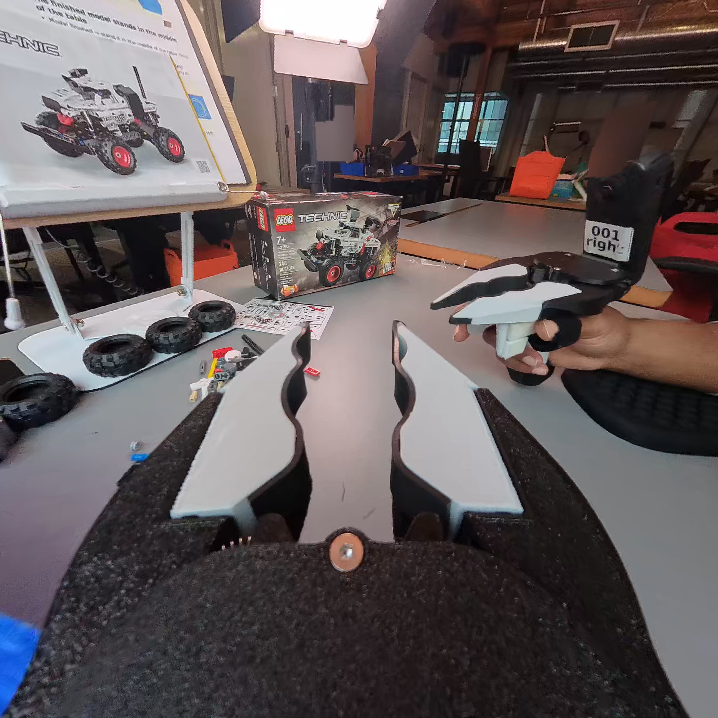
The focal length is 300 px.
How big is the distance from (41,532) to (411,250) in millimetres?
746

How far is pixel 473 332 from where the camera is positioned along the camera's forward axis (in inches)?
11.40

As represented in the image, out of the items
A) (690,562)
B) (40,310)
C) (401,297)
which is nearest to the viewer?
(690,562)

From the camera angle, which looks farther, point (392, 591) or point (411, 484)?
point (411, 484)

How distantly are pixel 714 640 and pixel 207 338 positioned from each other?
468 millimetres

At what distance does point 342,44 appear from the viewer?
574mm

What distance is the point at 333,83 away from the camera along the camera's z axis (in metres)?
0.558

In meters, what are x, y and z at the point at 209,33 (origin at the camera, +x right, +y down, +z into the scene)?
(-1.629, -3.545, 3.277)

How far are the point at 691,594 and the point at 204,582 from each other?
0.906 ft

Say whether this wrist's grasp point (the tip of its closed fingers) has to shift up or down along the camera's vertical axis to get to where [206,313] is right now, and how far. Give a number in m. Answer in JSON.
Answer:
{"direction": "up", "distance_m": 0.042}

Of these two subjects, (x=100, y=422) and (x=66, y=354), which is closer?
(x=100, y=422)

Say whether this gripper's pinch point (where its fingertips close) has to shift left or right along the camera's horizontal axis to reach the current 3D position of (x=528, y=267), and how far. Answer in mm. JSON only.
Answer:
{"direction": "right", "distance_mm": 153}

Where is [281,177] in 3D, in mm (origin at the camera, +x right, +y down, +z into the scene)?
(-1155, -2695, 4463)

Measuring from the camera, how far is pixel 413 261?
0.701 meters

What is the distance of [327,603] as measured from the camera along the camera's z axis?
0.046m

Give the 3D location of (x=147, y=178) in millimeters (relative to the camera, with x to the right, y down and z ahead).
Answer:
(-209, -178, 297)

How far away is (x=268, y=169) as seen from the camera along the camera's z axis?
14.415ft

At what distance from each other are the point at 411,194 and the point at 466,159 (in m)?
1.089

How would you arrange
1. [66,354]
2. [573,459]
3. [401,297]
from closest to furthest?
1. [573,459]
2. [66,354]
3. [401,297]

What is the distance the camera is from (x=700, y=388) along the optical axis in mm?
304

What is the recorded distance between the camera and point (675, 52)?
438.7 cm

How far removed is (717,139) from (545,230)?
6897mm

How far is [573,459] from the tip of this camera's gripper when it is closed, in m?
0.232

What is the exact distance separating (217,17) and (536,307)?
5034mm

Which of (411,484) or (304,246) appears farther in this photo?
(304,246)

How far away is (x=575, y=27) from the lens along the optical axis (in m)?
4.637

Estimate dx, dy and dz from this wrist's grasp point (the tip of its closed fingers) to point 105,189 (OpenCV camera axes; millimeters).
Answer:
(-221, -134, 110)
